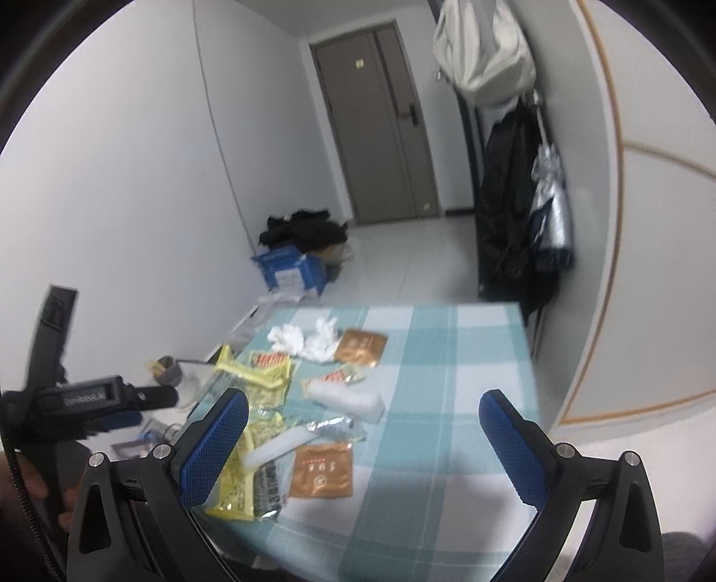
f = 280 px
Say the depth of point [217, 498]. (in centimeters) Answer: about 21.0 cm
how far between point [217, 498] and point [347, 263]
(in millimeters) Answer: about 1628 mm
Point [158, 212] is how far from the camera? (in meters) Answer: about 0.793 m
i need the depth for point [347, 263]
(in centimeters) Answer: about 176.2 cm
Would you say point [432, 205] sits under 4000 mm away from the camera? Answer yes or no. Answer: yes
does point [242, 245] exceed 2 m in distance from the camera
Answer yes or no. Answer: no
